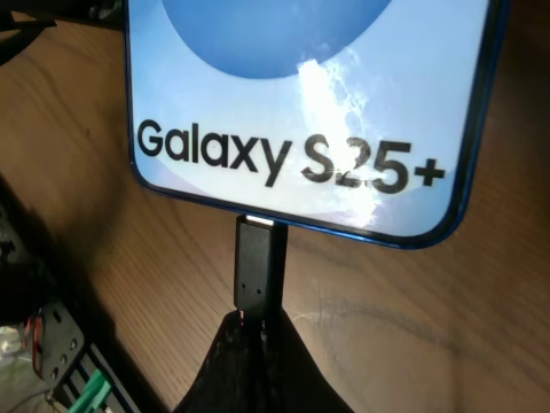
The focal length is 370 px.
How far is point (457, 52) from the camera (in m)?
0.059
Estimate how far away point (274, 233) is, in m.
0.083
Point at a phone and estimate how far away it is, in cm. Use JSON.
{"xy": [306, 102], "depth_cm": 7.1}
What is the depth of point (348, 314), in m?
0.261
